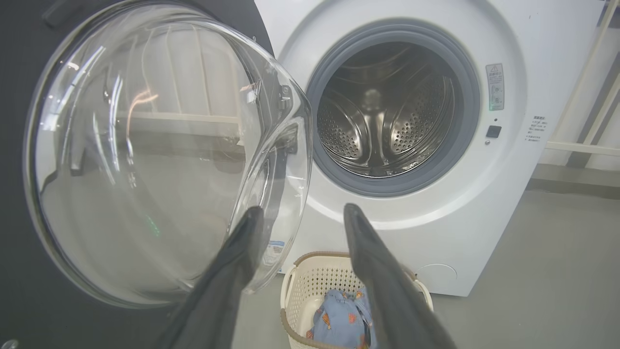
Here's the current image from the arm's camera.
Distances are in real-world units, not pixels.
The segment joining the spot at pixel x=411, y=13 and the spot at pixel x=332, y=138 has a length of 0.270 meters.
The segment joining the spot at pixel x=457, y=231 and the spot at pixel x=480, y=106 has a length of 0.270 meters.
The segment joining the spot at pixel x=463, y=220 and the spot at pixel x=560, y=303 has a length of 0.454 meters.
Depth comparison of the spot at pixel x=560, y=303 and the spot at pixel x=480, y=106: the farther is the spot at pixel x=560, y=303.
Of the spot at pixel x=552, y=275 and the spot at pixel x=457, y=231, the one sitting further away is the spot at pixel x=552, y=275.
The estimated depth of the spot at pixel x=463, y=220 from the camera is 0.511 meters.
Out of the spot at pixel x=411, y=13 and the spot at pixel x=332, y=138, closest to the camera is the spot at pixel x=411, y=13.
